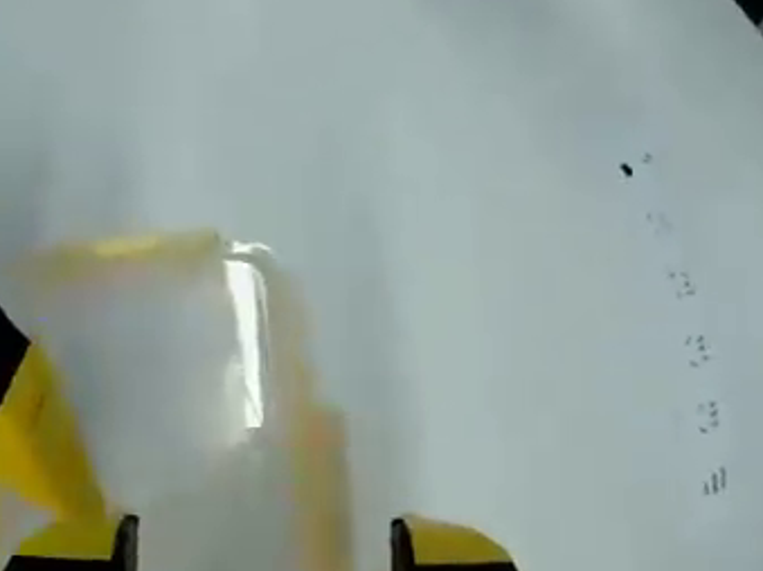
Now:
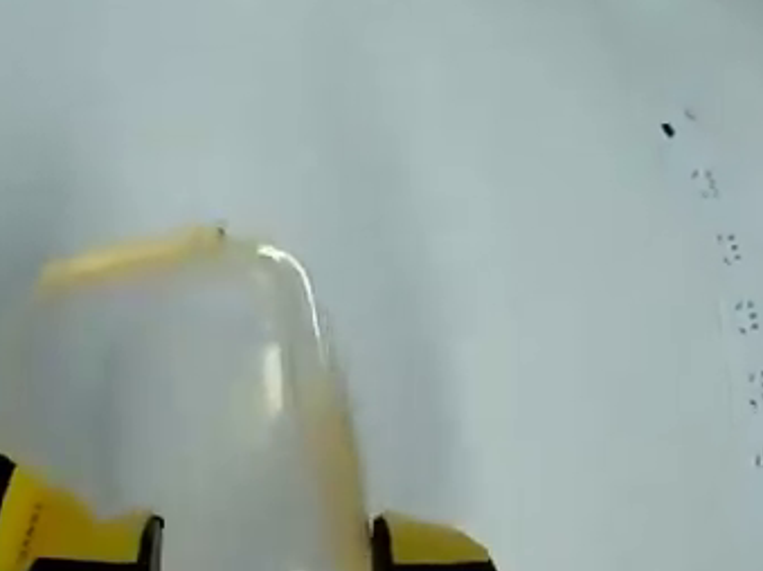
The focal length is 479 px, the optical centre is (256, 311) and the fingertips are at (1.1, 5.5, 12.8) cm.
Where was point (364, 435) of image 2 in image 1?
[339, 437]
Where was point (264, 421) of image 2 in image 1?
[243, 419]
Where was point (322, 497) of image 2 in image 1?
[297, 498]
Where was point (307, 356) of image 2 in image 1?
[288, 357]
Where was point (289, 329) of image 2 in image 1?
[271, 331]
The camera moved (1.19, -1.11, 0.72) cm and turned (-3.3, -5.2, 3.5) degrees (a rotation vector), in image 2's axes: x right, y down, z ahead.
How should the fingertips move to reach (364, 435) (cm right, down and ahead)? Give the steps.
Match in image 1: (339, 437)
Lens distortion: small
Without the rotation = (339, 437) rotated by (3.3, 5.2, -3.5) degrees = (390, 404)
Shift in y = 404 - 435 = -31 px
Pixels from centre = 404 - 311 = 93 px
Depth = (focal length × move down - pixels from centre × move ahead) / shift = (479 × (-1.11) - 93 × 0.72) / (-31) = (-531.69 - 66.96) / (-31) = -598.65 / (-31) = 19.3 cm
Right of the camera ≈ 4.6 cm
Down from the camera ≈ 5.2 cm
From the fingertips = (right, down, depth) - fingertips = (4.6, 5.2, 19.3) - (1.1, 5.5, 12.8) = (3.5, -0.3, 6.5) cm
Is that point where the fingertips would close? no
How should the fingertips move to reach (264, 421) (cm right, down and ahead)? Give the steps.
Match in image 1: (243, 419)
Lens distortion: small
Without the rotation = (243, 419) rotated by (3.3, 5.2, -3.5) degrees = (292, 390)
Shift in y = 390 - 421 = -31 px
Pixels from centre = 390 - 311 = 79 px
Depth = (focal length × move down - pixels from centre × move ahead) / shift = (479 × (-1.11) - 79 × 0.72) / (-31) = (-531.69 - 56.88) / (-31) = -588.57 / (-31) = 19.0 cm
Right of the camera = (x - centre x) × depth / focal length = (264 - 256) × 19.0 / 479 = 0.3 cm
Down from the camera = (y - centre y) × depth / focal length = (421 - 311) × 19.0 / 479 = 4.4 cm
From the fingertips = (right, down, depth) - fingertips = (0.3, 4.4, 19.0) - (1.1, 5.5, 12.8) = (-0.8, -1.1, 6.2) cm
Is that point where the fingertips would close? no
